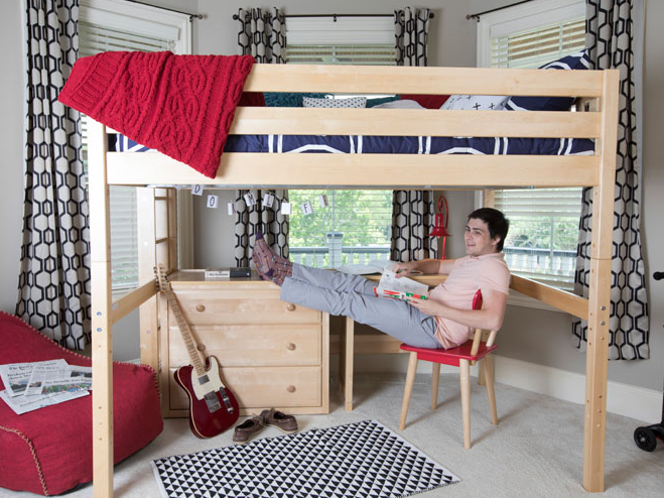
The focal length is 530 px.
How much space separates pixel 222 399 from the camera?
273cm

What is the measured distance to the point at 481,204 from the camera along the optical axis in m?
3.59

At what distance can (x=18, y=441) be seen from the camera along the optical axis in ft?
6.59

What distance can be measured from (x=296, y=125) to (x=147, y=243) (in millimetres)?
1257

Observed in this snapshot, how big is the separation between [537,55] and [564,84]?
147 centimetres

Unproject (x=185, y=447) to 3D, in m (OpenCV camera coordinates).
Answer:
(-0.69, 0.94, 2.52)

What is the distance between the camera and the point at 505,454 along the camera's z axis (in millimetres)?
2500

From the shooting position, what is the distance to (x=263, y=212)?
346 cm

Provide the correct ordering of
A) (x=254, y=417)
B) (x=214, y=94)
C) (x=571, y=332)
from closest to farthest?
(x=214, y=94) → (x=254, y=417) → (x=571, y=332)

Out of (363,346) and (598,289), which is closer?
(598,289)

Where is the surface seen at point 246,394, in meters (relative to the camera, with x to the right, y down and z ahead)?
(-0.46, 0.78, 2.86)

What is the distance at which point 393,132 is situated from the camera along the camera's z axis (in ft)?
6.65

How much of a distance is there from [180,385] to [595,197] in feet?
6.91

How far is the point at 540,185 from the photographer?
213 cm

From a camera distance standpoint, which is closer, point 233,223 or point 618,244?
point 618,244

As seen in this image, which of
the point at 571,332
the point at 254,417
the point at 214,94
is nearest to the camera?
the point at 214,94

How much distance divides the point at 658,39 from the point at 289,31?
7.12ft

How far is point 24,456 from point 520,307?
9.31ft

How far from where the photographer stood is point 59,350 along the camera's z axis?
272 centimetres

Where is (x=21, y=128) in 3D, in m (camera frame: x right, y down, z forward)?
(-1.73, -0.67, 2.96)

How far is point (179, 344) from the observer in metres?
2.81

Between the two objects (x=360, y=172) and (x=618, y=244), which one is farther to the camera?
(x=618, y=244)

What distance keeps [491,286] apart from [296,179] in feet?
3.57
